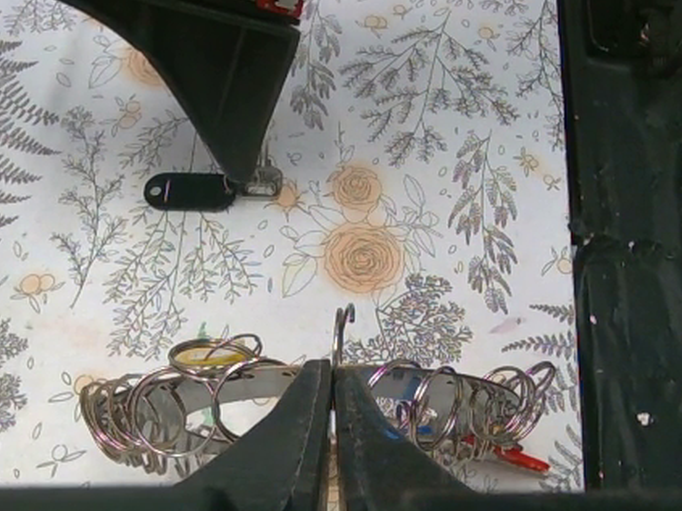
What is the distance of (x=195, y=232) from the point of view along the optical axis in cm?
32.5

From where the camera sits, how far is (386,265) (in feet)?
1.052

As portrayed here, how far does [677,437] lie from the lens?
0.287m

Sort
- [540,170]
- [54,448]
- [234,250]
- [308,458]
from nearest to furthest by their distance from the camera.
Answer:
[308,458], [54,448], [234,250], [540,170]

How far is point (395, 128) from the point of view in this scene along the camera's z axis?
360 mm

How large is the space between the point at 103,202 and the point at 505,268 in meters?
0.210

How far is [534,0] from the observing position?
1.344 ft

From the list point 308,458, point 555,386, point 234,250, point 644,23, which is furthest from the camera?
point 644,23

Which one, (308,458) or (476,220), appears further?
(476,220)

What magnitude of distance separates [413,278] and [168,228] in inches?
5.02

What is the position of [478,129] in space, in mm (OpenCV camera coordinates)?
(77, -70, 361)

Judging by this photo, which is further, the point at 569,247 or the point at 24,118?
the point at 24,118

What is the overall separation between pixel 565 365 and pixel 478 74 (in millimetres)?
179

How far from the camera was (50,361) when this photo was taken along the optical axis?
291 mm

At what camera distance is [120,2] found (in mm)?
247

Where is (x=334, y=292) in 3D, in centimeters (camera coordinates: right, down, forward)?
(-0.3, 1.9, 31.3)

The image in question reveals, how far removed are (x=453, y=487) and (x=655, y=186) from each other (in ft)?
1.059

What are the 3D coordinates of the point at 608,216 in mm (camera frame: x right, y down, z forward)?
(143, -20, 340)

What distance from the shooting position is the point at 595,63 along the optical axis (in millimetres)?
388

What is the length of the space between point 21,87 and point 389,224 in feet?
0.734

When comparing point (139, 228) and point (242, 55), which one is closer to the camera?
point (242, 55)

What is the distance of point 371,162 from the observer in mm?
349

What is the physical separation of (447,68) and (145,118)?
176 mm
